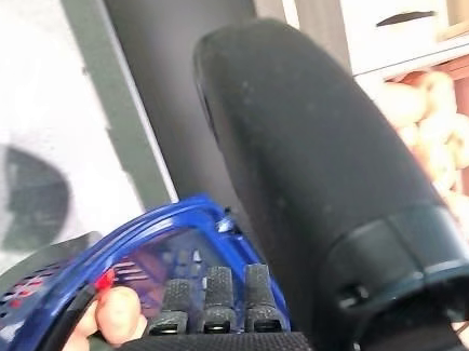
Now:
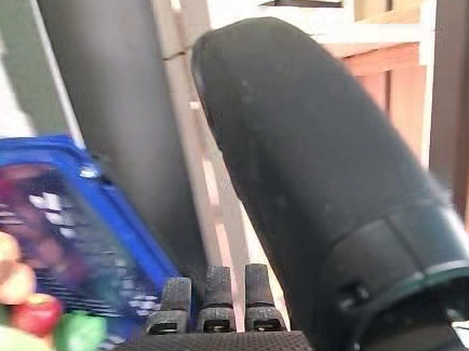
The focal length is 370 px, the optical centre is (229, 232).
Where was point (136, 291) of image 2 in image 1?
hidden
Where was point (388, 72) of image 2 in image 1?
out of view
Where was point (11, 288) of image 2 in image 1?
hidden
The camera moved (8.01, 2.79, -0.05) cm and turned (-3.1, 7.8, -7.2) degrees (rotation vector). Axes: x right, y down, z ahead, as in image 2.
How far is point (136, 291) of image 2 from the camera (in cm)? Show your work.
Match in image 1: hidden, so can't triangulate
Depth by eye: about 41.1 cm
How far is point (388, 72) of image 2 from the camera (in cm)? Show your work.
Match in image 1: out of view, so can't triangulate
Depth by eye: about 50.0 cm
